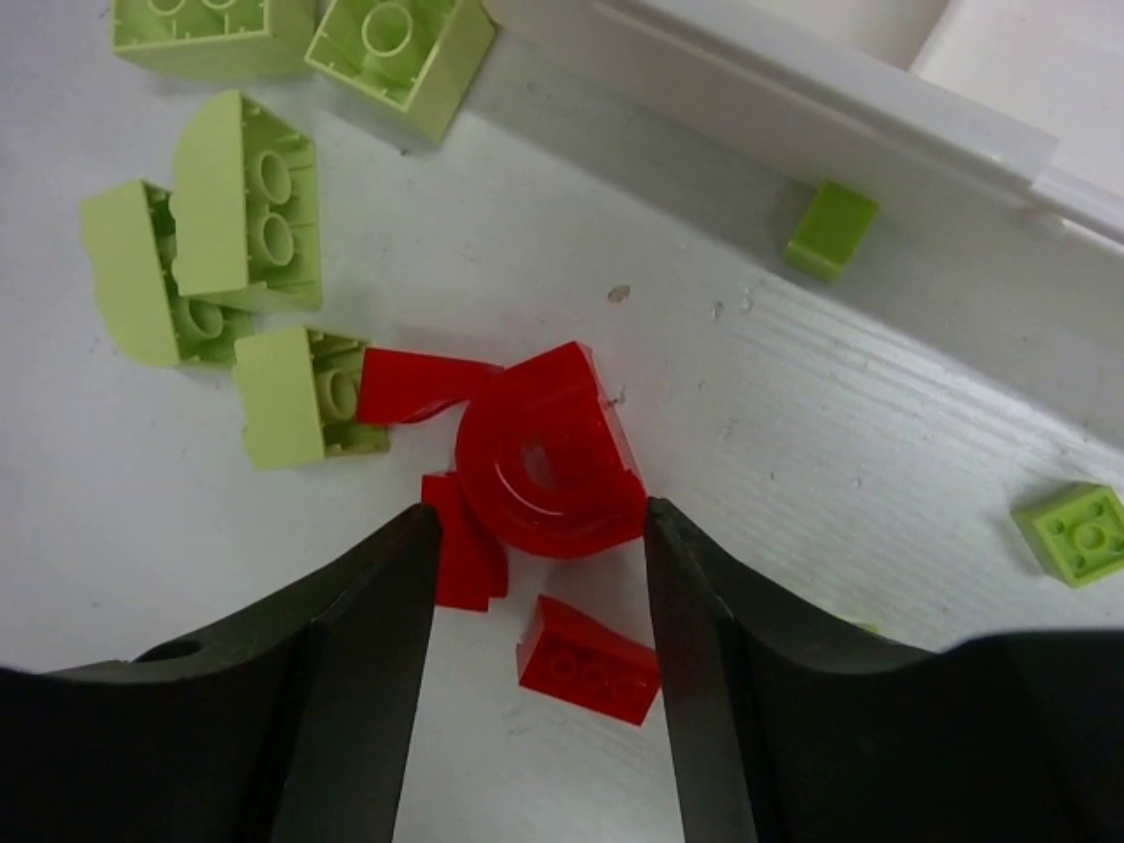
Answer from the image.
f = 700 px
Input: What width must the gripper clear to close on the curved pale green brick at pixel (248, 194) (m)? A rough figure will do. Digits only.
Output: 0.04
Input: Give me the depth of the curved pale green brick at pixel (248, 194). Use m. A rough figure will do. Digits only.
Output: 0.17
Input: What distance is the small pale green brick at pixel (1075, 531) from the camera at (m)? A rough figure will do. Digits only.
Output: 0.14
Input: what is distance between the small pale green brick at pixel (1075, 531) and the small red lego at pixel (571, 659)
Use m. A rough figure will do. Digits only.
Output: 0.11
